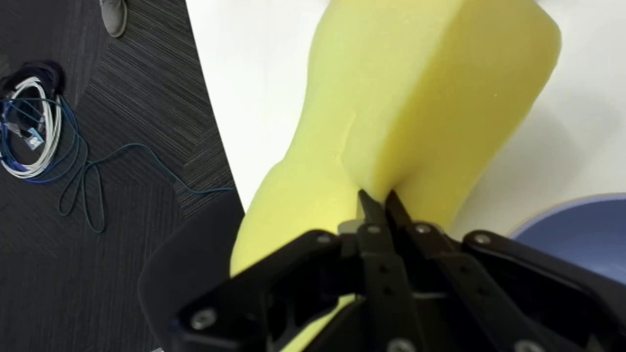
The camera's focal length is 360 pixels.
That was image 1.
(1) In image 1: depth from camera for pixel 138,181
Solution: 136.8 centimetres.
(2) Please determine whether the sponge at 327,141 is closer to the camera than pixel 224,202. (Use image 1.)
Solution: Yep.
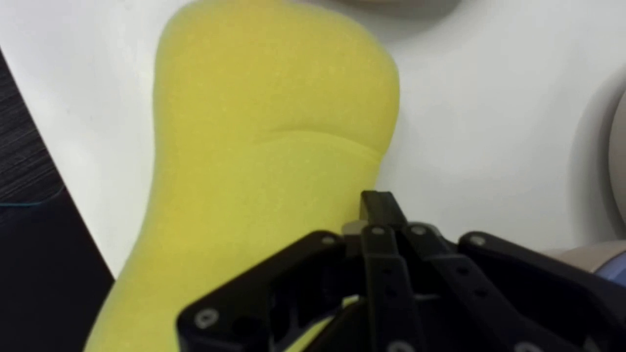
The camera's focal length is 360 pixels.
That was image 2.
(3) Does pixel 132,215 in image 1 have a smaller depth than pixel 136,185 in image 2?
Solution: Nope.
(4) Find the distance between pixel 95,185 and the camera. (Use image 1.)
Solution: 144.3 centimetres.
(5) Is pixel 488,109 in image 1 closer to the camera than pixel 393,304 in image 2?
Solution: Nope.
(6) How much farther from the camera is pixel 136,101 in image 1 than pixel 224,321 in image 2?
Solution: 132.8 centimetres.
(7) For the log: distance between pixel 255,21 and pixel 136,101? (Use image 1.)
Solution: 123.6 centimetres.
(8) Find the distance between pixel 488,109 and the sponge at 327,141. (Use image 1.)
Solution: 7.7 centimetres.
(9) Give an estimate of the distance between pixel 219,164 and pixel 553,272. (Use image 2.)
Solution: 14.3 centimetres.
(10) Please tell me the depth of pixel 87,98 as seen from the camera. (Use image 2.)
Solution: 22.5 centimetres.
